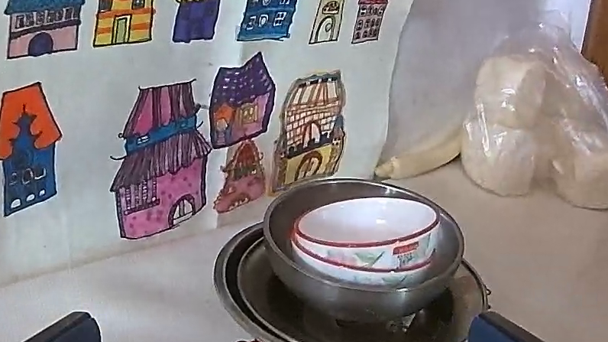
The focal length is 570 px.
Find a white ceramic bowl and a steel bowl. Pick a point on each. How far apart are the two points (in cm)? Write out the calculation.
White ceramic bowl: at (377, 234), depth ≈ 33.1 cm
Steel bowl: at (360, 303), depth ≈ 31.1 cm
Gap in the image plane ≈ 3.9 cm
Depth gap = 33.1 - 31.1 = 2.0 cm
Total distance = √(gap in the image plane² + depth gap²) = √(3.9² + 2.0²) = 4.4 cm
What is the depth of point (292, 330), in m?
0.318
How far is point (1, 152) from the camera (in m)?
0.311
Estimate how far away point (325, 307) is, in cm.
32.0
